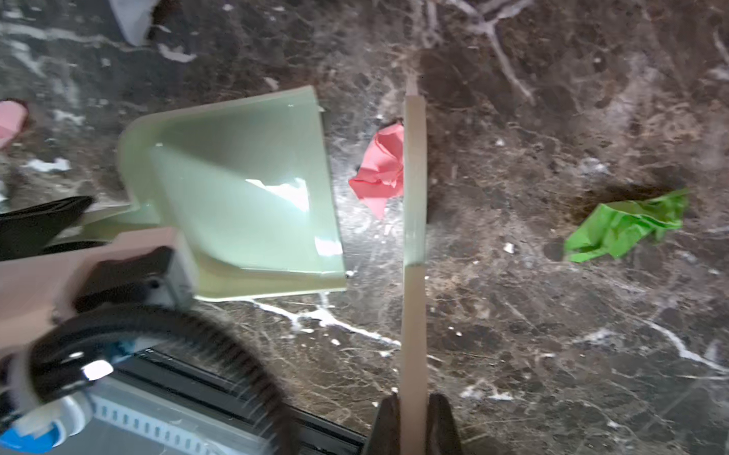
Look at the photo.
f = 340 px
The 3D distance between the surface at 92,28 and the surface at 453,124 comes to 218 mm.
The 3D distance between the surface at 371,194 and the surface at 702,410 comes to 305 mm.
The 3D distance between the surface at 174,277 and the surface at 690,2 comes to 267 mm.
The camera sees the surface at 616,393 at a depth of 253 mm.
